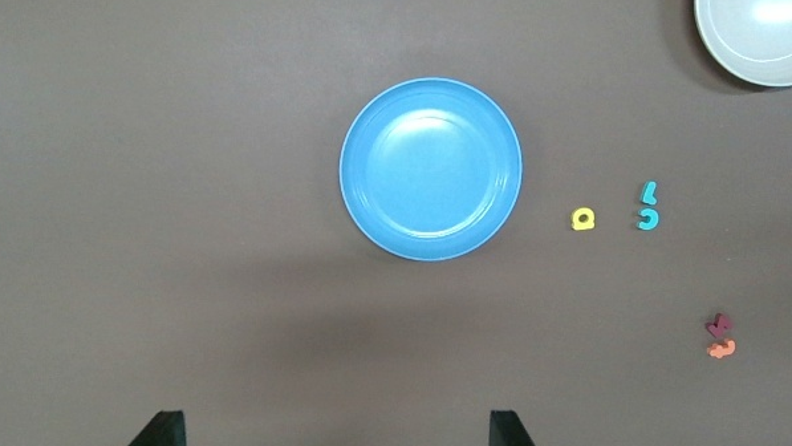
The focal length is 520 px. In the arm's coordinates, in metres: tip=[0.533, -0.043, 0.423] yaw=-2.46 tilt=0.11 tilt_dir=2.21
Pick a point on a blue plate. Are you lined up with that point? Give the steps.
Blue plate: pixel (430, 154)
Spot straight below the gripper: (364, 208)
Gap right in the picture ≈ 0.074 m
Gap up in the picture ≈ 0.057 m
Picture right, in the arm's axes = (cos(yaw), sin(yaw)) = (cos(-2.46), sin(-2.46)) = (-0.777, -0.630)
Picture up, in the arm's axes = (-sin(yaw), cos(yaw)) = (0.630, -0.777)
Move = gap right * picture right + gap up * picture up = 0.074 * (-0.777, -0.630) + 0.057 * (0.630, -0.777) = (-0.022, -0.091) m
Target = tip + move = (0.533, -0.043) + (-0.022, -0.091) = (0.511, -0.134) m
Distance to move = sqrt((-0.022)^2 + (-0.091)^2) = 0.094 m
Lined up (within 0.02 m)? 0.094 >= 0.02, so no
